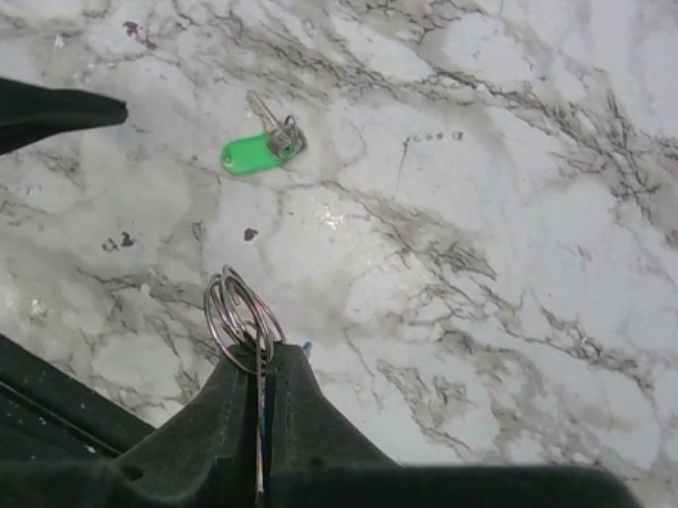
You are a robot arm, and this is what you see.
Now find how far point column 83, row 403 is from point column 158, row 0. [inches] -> about 10.4 inches
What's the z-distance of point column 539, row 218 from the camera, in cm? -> about 42.7 centimeters
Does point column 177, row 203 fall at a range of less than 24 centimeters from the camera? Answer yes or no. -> no
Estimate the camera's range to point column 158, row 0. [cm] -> about 38.3 centimeters
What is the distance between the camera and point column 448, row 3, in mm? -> about 418 millimeters
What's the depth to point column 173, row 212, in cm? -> about 38.2 centimeters
